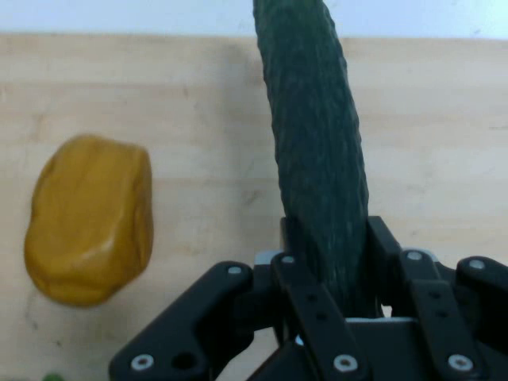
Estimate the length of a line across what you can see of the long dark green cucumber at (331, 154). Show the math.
Actual size ≈ 3.3 cm
Endpoints: (277, 163), (361, 150)
Size in pixels = sqrt((361 - 277)^2 + (163 - 150)^2) = 85 px
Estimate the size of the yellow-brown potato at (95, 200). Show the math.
Actual size ≈ 8.7 cm
Endpoints: (78, 305), (106, 140)
Size in pixels = sqrt((106 - 78)^2 + (305 - 140)^2) = 167 px
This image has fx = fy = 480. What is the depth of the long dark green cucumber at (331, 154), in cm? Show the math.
Distance from the camera = focal length * actual size / size in pixels = 480 * 3.3 / 85 = 18.6 cm
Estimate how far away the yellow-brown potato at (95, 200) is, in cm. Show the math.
Distance from the camera = focal length * actual size / size in pixels = 480 * 8.7 / 167 = 25.0 cm
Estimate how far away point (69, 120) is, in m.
0.319
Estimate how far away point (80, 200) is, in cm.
23.8
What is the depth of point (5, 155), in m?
0.305
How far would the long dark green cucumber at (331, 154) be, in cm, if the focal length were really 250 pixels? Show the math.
Distance from the camera = focal length * actual size / size in pixels = 250 * 3.3 / 85 = 9.7 cm
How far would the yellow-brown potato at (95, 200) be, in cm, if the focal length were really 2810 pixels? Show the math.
Distance from the camera = focal length * actual size / size in pixels = 2810 * 8.7 / 167 = 146.4 cm
